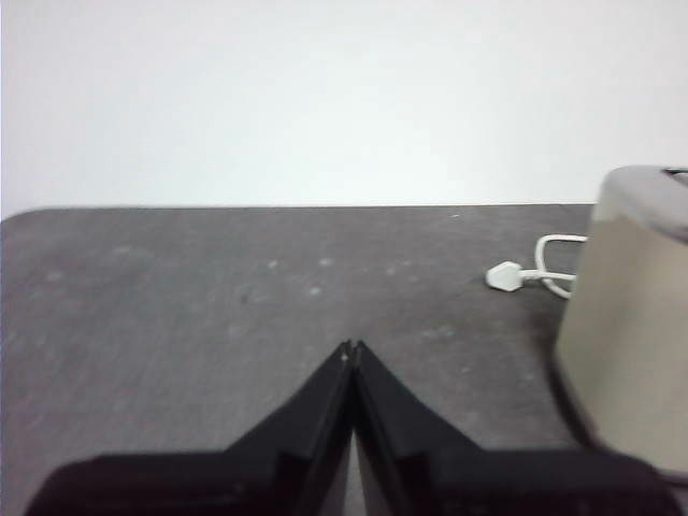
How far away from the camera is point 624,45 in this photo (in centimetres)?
73.0

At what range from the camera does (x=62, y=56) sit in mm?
643

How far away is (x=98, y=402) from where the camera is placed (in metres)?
0.38

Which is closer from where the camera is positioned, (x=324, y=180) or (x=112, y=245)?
(x=112, y=245)

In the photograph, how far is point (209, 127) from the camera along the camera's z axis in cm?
70.6

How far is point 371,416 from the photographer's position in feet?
0.30

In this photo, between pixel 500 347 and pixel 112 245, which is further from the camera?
pixel 112 245

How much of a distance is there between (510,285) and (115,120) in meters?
0.57

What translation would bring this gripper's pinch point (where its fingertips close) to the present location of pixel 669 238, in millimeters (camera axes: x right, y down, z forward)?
(175, -38, 138)

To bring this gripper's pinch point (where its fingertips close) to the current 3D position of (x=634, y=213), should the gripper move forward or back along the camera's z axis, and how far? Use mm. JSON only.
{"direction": "forward", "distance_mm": 168}

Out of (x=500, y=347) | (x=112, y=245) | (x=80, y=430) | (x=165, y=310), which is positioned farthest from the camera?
(x=112, y=245)

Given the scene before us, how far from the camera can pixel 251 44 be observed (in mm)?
666

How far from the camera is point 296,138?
72.9cm

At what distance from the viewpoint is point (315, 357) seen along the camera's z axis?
438 millimetres

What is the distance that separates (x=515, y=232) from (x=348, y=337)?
360 mm

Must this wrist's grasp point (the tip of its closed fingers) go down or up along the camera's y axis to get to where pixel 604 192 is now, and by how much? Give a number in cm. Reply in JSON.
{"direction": "up", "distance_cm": 7.4}

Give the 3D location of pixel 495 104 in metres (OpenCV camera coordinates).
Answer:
(0.217, -0.235, 0.746)

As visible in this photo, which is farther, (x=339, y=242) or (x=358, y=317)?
(x=339, y=242)

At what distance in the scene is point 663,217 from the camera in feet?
0.91

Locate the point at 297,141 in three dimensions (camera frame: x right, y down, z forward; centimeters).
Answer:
(-8.2, -17.6, 73.2)

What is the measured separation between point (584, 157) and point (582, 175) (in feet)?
0.10

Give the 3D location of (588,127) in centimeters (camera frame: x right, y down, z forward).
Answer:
(37.6, -20.9, 78.1)

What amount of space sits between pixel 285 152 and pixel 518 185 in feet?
1.27

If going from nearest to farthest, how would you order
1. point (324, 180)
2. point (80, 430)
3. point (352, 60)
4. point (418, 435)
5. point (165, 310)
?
point (418, 435) → point (80, 430) → point (165, 310) → point (352, 60) → point (324, 180)

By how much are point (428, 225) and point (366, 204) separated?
0.12m

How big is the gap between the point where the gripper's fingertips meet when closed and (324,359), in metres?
0.31

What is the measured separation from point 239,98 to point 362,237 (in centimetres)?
26.4
